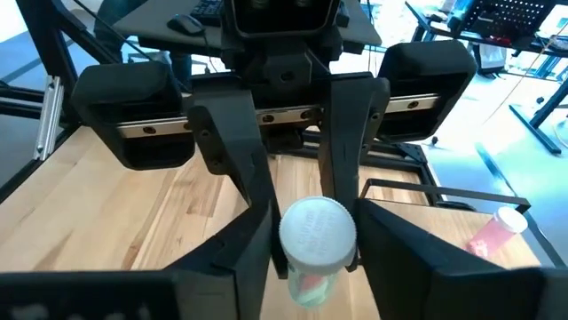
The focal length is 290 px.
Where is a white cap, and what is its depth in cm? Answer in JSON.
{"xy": [318, 234], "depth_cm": 9.5}
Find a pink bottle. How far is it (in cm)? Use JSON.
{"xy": [508, 223], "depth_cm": 27.5}
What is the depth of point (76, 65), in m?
0.538
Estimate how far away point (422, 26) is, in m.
2.042
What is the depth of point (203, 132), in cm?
13.4
